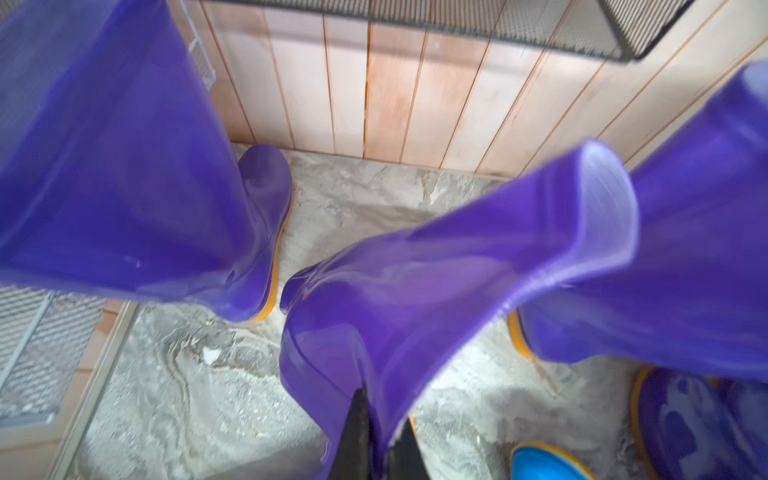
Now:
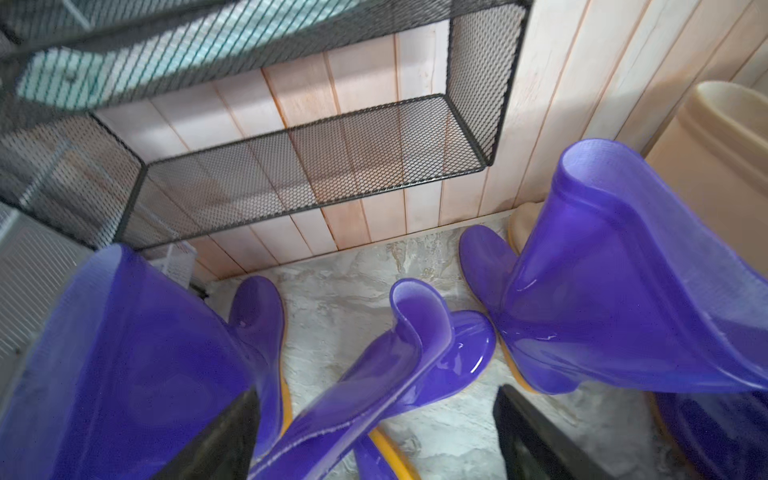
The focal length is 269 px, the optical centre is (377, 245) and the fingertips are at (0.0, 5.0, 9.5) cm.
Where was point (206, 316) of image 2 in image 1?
[220, 136]
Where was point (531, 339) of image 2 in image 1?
[566, 293]
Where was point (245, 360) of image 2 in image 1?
[250, 214]
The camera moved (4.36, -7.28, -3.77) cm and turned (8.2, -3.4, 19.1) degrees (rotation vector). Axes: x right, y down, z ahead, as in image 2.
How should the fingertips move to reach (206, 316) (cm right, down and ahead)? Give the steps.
In image 1: (220, 136)
Lens distortion: small, but non-square pixels can throw off triangulation
Depth ≈ 26.3 cm
Right of the camera ≈ -16.7 cm
Down from the camera ≈ 6.5 cm
Offset = (right, down, depth) - fingertips = (-16.7, 6.5, 26.3) - (0.0, 5.0, 9.5) = (-16.7, 1.5, 16.8) cm
If I closed now, would that point be between the fingertips? no
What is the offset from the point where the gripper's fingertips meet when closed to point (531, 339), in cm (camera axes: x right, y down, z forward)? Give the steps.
In image 1: (566, 293)
Lens distortion: small
With the camera's turn undone = (566, 293) rotated by (-8.2, 3.4, -19.1) degrees = (607, 264)
Shift in x = 607 - 531 = 76 px
Pixels from centre = 607 - 377 = 230 px
Depth = (focal length × move right - pixels from centre × move ahead) / shift = (269 × 4.36 - 230 × (-3.77)) / 76 = (1172.84 - (-867.1)) / 76 = 2039.94 / 76 = 26.8 cm
Right of the camera ≈ 15.4 cm
Down from the camera ≈ 8.8 cm
Offset = (right, down, depth) - fingertips = (15.4, 8.8, 26.8) - (0.0, 5.0, 9.5) = (15.4, 3.8, 17.3) cm
If I closed now, would that point be between the fingertips? no
